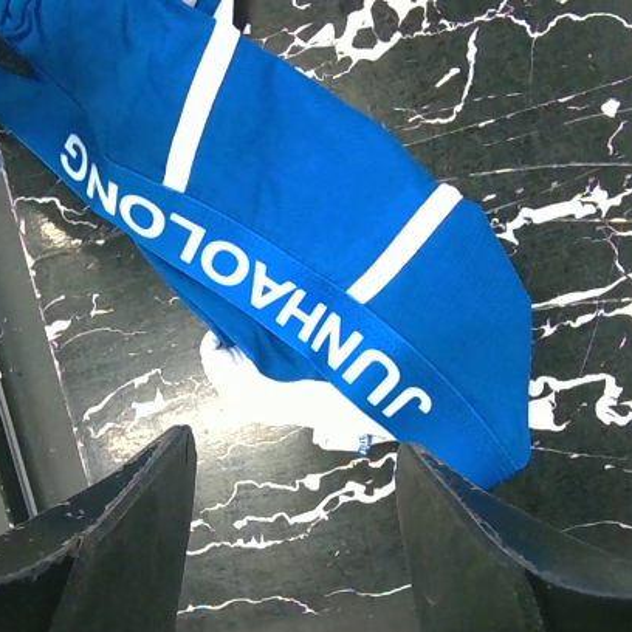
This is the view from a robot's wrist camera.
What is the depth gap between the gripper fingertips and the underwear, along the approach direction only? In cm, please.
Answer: 11.9 centimeters.
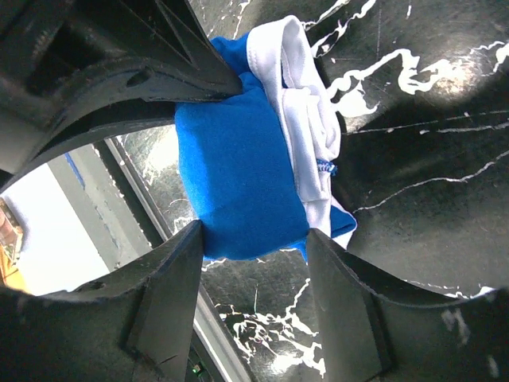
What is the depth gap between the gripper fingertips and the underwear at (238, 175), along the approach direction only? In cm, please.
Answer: 1.4 centimeters.
